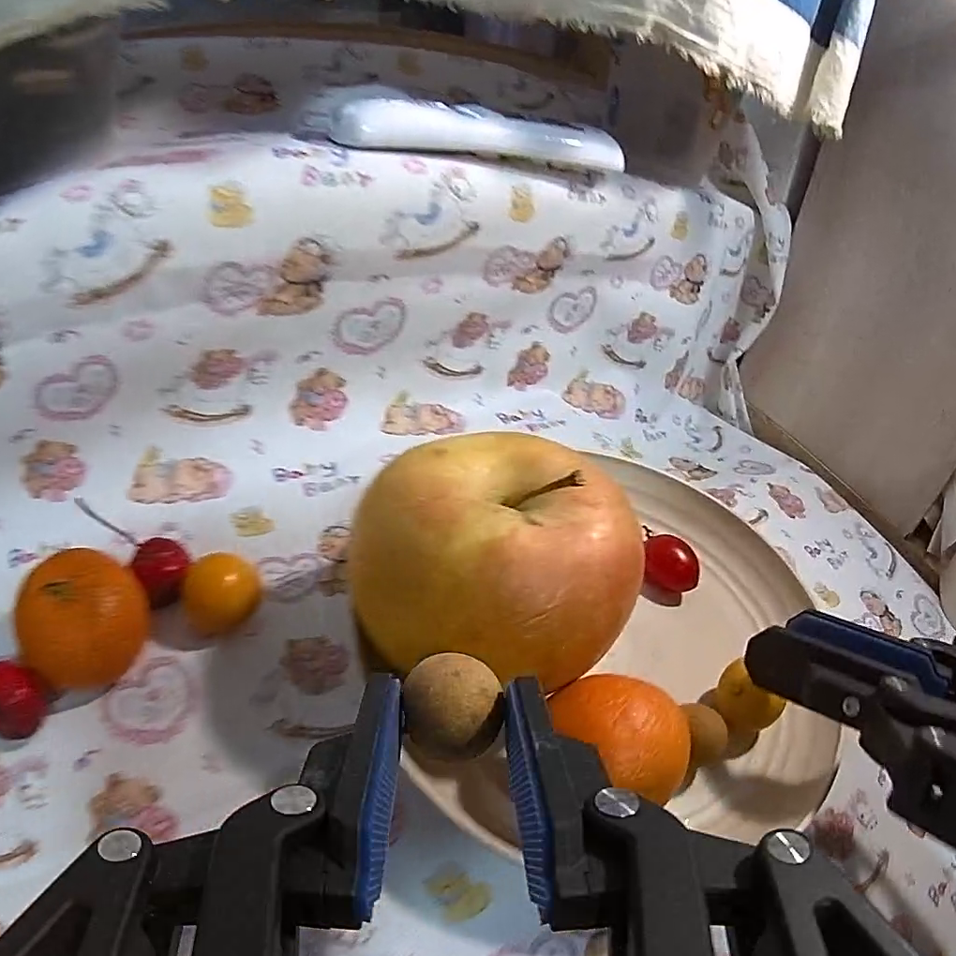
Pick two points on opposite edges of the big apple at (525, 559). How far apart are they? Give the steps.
Physical size ≈ 8.3 cm
Opposite edges: (349, 539), (643, 574)
Size in pixels = √((643 − 349)² + (574 − 539)²) = 296 px
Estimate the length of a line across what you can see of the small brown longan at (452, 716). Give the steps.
Physical size ≈ 2.3 cm
Opposite edges: (452, 653), (452, 760)
Size in pixels = 760 − 653 = 107 px
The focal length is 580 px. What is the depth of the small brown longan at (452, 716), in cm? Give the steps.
Distance = focal length × physical size ÷ size in pixels = 580 × 2.3 ÷ 107 = 12.5 cm
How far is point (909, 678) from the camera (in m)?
0.106
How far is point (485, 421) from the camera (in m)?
0.320
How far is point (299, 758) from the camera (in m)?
0.171
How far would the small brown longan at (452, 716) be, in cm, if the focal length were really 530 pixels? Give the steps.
Distance = focal length × physical size ÷ size in pixels = 530 × 2.3 ÷ 107 = 11.4 cm
